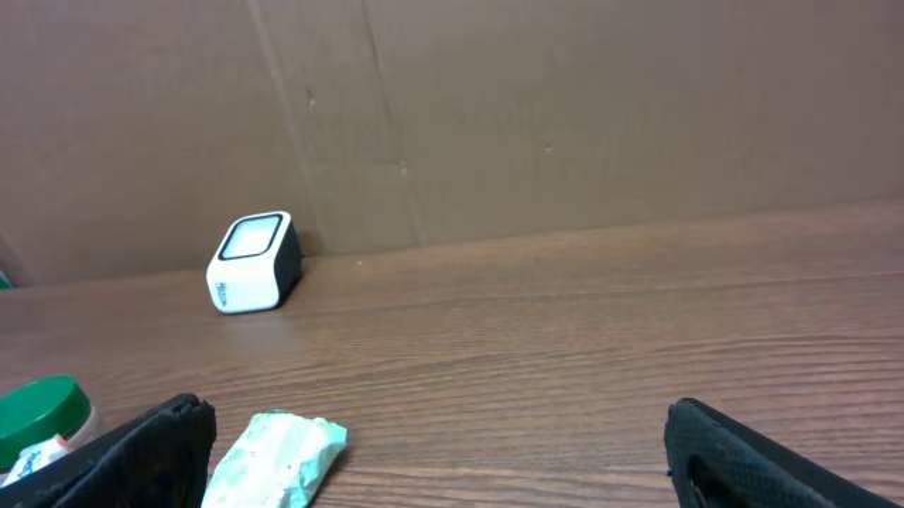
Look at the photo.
lateral gap from the fingertips to the green-lidded jar: 27 centimeters left
forward reach from the fingertips to the green-lidded jar: 16 centimeters
